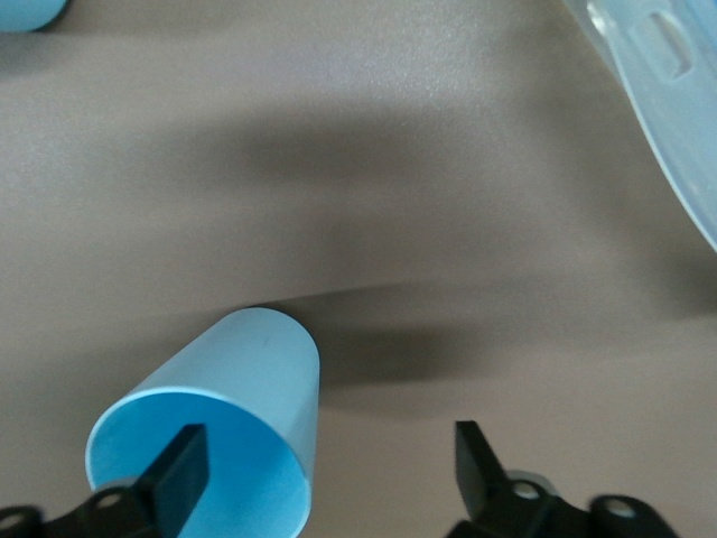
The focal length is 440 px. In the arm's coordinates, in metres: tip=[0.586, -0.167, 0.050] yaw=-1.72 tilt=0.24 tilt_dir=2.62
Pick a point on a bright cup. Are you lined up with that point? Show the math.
Bright cup: pixel (244, 380)
Spot straight below the gripper: (348, 351)
Error right in the picture ≈ -0.028 m
Error up in the picture ≈ 0.025 m (measured parallel to the ground, though from here the point appears below the landing spot)
Picture right, in the arm's axes = (cos(yaw), sin(yaw)) = (cos(-1.72), sin(-1.72)) = (-0.149, -0.989)
Picture up, in the arm's axes = (-sin(yaw), cos(yaw)) = (0.989, -0.149)
Move = error right · picture right + error up · picture up = -0.028 · (-0.149, -0.989) + 0.025 · (0.989, -0.149) = (0.029, 0.024) m
Goal = tip + move = (0.586, -0.167) + (0.029, 0.024) = (0.615, -0.143) m
Distance to move = √(0.029² + 0.024²) = 0.038 m
Lined up (within 0.02 m)? 0.038 ≥ 0.02, so no
